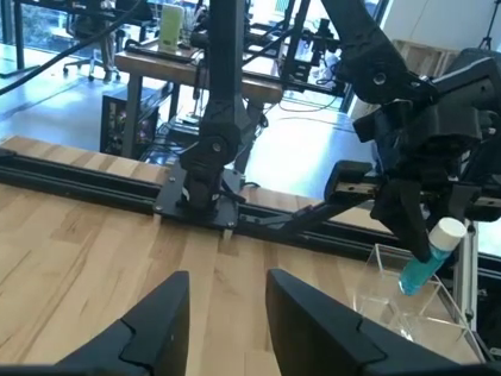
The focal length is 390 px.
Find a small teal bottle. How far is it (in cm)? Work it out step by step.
Pixel: (449, 231)
Edges: (402, 292), (457, 220)
Apparent size = √((457 - 402)² + (292 - 220)²) = 91 px
Actual size ≈ 8.5 cm
Distance = focal length · actual size / apparent size = 390 · 8.5 / 91 = 36.4 cm
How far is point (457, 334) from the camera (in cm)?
47.1
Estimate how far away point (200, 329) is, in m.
0.412
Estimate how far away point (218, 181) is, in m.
0.561
